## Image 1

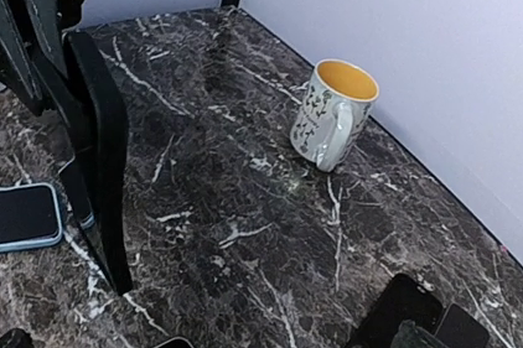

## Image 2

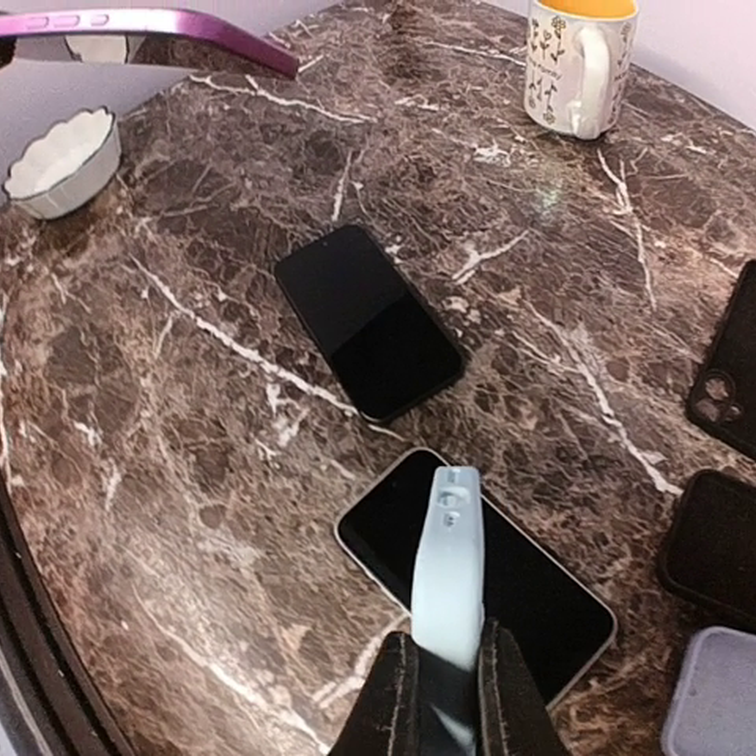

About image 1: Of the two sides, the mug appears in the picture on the right.
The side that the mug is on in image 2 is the right.
